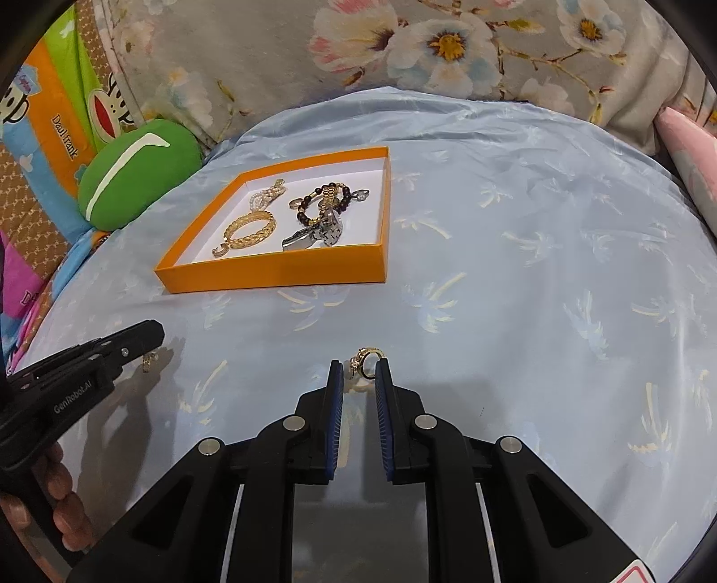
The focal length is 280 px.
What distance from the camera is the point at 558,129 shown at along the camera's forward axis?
0.309 meters

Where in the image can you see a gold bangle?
(249, 230)

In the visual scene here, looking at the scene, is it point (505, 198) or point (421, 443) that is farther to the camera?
point (505, 198)

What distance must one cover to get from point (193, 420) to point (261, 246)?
0.165 meters

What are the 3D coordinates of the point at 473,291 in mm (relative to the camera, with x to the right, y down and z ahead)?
(72, -6, 166)

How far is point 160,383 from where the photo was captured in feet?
0.507

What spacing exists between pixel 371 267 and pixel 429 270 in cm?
4.2

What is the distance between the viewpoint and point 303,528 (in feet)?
0.295

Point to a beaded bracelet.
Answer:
(321, 202)

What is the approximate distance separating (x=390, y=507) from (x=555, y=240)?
0.724 feet

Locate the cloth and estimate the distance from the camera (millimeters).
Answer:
[538, 269], 166 millimeters

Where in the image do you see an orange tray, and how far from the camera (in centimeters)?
(278, 274), 18.8 centimeters

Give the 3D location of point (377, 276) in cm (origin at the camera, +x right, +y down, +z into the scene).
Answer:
(1.1, -1.6, 18.1)

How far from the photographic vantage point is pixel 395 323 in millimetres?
160

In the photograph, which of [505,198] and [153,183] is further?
[153,183]

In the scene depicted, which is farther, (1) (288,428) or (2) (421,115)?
(2) (421,115)

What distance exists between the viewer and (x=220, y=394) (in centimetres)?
14.4

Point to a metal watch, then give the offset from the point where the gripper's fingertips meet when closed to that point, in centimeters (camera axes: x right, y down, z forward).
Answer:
[316,236], offset (-3.8, -9.2, 10.1)

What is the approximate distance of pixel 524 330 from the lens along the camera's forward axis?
0.139 metres

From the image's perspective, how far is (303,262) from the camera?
178 mm

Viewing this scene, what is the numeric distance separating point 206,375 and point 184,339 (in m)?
0.046

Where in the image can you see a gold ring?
(368,359)

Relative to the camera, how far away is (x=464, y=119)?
35.3 cm
